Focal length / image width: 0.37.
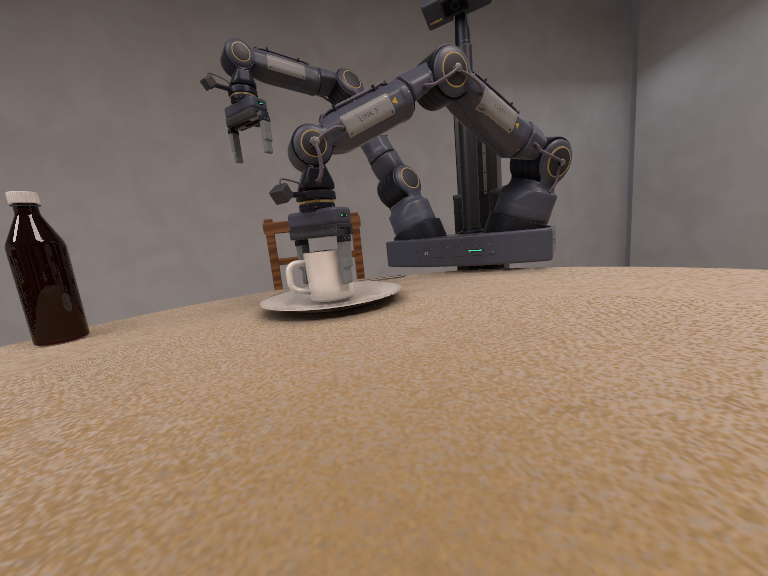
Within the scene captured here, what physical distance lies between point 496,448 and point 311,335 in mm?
276

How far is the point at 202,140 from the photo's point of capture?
2464mm

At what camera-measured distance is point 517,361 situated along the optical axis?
0.860ft

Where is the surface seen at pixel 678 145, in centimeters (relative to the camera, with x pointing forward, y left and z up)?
(301.8, -289.8, 140.2)

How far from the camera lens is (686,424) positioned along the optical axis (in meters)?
0.167

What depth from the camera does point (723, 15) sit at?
259.7 cm

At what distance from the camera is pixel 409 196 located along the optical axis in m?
0.925

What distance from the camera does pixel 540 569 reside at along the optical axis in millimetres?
104

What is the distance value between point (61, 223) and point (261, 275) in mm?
1452

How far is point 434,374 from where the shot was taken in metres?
0.253

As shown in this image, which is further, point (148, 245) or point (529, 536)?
point (148, 245)

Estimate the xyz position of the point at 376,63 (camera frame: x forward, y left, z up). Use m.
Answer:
(2.715, 0.066, 1.988)

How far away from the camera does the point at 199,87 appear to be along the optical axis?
2.409m

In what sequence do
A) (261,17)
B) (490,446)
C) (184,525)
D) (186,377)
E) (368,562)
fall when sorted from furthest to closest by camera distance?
(261,17) → (186,377) → (490,446) → (184,525) → (368,562)

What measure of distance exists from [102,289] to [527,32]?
4486 mm

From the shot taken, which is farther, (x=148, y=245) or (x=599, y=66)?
(x=599, y=66)

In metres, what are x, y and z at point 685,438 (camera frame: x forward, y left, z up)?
(0.157, -0.154, -0.077)

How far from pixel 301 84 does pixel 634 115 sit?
4.292 m

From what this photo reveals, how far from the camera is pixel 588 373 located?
231 mm

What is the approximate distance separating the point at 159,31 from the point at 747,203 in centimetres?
493.4

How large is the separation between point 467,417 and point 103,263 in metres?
3.177

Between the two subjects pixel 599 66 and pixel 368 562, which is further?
pixel 599 66

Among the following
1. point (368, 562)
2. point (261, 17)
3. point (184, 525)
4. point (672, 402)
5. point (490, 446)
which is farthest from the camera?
point (261, 17)
